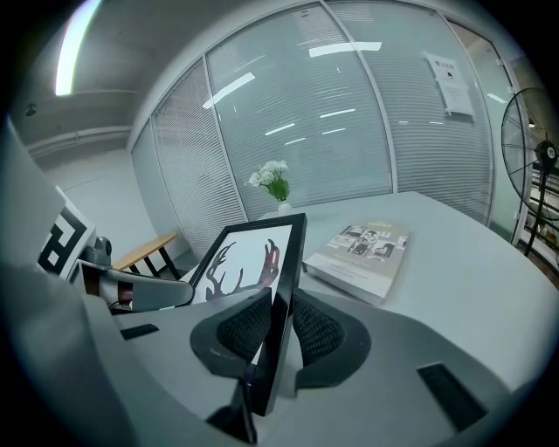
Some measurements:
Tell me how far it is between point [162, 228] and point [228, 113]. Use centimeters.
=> 199.6
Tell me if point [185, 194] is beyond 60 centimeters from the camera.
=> Yes
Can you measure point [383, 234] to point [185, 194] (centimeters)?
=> 163.8
